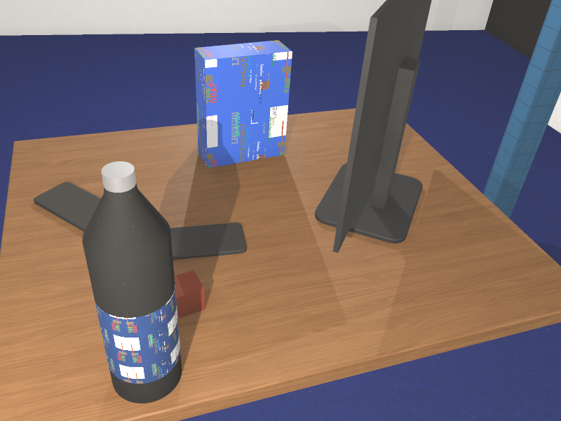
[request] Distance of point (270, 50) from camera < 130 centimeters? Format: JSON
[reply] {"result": true}
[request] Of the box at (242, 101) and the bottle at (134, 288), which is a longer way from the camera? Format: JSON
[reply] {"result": "box"}
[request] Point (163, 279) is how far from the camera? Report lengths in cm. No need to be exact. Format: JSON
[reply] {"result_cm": 55}
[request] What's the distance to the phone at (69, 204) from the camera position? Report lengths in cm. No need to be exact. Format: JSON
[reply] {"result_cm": 94}
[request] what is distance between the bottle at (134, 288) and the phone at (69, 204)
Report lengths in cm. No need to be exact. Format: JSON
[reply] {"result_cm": 48}
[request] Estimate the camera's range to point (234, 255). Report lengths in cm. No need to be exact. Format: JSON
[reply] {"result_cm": 87}
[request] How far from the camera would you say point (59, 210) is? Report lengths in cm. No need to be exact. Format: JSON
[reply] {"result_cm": 93}
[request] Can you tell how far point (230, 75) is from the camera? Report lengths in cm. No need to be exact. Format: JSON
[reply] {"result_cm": 98}
